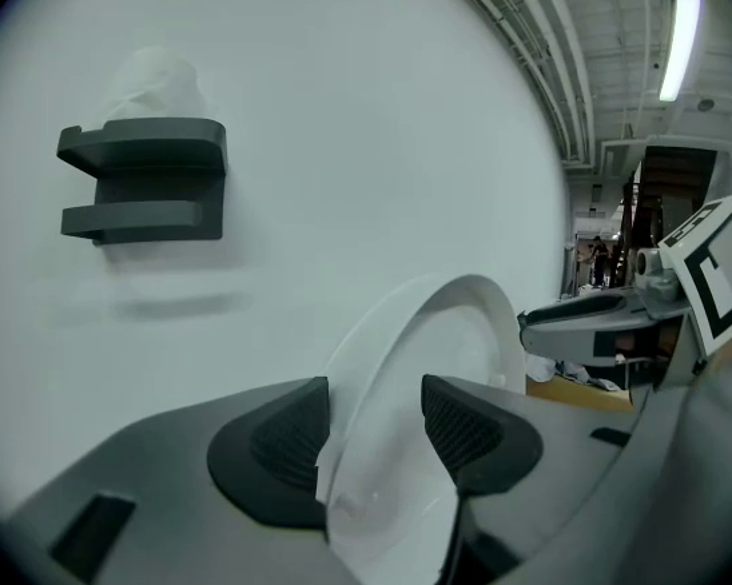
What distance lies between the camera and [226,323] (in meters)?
0.23

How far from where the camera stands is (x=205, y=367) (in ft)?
0.74

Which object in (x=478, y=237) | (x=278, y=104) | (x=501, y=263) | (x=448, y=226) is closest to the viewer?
(x=278, y=104)

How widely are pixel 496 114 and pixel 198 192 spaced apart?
97.8 cm

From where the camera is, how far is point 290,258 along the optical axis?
0.27 metres

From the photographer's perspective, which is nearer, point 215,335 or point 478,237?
point 215,335

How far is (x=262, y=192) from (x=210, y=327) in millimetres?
186

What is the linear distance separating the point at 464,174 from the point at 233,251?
553 millimetres

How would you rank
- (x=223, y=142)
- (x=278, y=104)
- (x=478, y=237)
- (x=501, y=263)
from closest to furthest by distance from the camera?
(x=223, y=142) → (x=278, y=104) → (x=478, y=237) → (x=501, y=263)

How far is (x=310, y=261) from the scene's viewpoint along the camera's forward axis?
0.931 ft

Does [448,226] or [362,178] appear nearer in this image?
[362,178]

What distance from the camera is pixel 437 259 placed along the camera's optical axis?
0.44 metres

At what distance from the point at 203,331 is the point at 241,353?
5.8 cm

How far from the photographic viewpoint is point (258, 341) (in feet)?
0.86

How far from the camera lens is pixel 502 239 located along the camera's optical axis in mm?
647

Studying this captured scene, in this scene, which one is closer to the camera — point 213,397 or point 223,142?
point 223,142

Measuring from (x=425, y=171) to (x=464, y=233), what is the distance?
0.20 m

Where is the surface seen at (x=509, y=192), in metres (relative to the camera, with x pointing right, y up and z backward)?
(0.573, 0.395, -0.642)

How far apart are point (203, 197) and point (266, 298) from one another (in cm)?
15.0

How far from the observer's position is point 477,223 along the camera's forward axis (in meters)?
0.52

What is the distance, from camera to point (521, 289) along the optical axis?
0.88 meters

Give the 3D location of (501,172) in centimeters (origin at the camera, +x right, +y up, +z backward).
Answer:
(50.2, 44.3, -58.5)

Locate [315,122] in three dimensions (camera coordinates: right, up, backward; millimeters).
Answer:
(-78, 251, -239)
